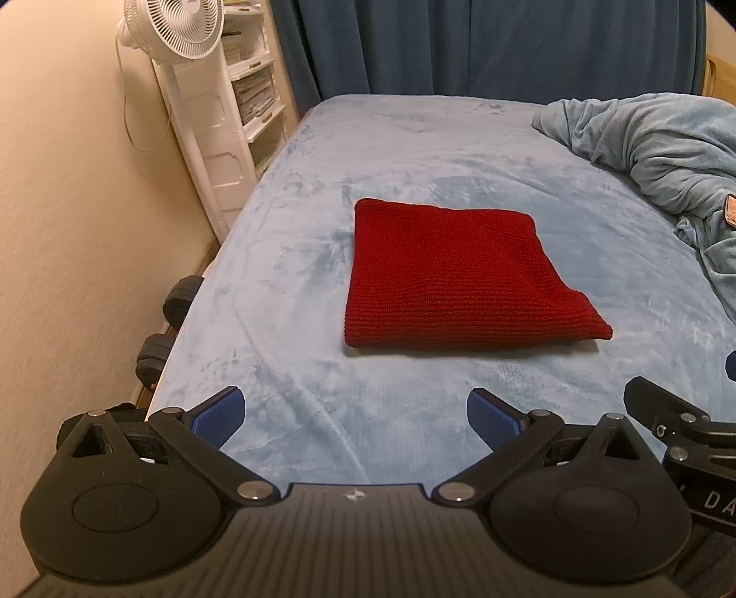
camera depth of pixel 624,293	43.3 cm.
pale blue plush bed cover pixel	414,137
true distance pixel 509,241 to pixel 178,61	80.1 cm.
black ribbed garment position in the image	Not in this picture.
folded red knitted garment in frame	Yep.
